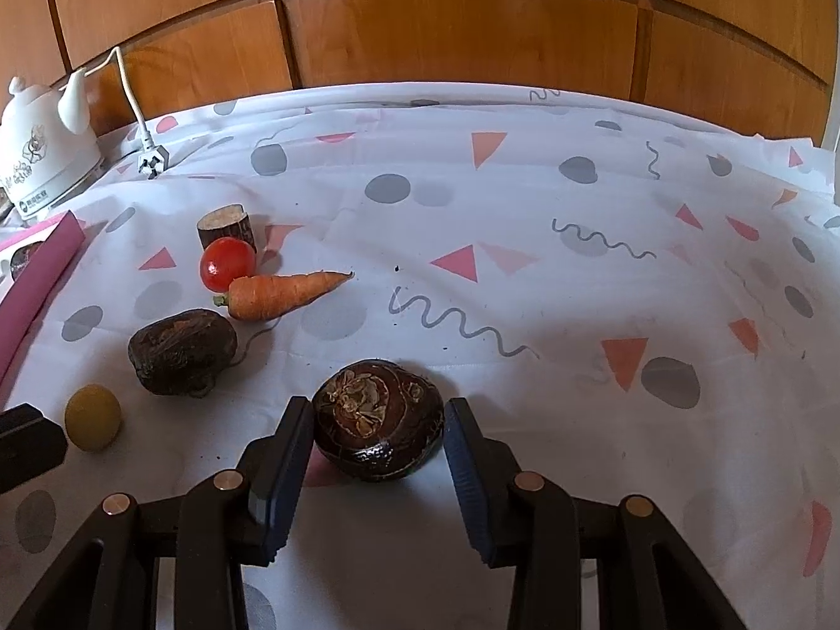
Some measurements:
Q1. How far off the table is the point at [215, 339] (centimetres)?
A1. It's 2.0 centimeters up.

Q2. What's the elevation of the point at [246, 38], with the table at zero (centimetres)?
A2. Its height is 10.3 centimeters.

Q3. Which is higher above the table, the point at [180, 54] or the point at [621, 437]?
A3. The point at [180, 54] is higher.

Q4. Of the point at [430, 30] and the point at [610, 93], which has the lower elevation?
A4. The point at [610, 93] is lower.

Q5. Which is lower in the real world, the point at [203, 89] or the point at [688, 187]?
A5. It's the point at [688, 187].

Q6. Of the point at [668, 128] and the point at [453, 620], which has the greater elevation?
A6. The point at [668, 128] is higher.

